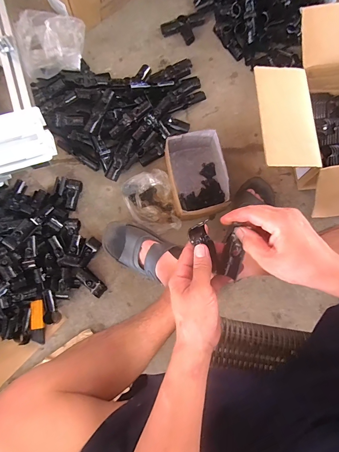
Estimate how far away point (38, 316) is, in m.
0.675
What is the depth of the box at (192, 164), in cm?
73.0
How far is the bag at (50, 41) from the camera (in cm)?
77.7
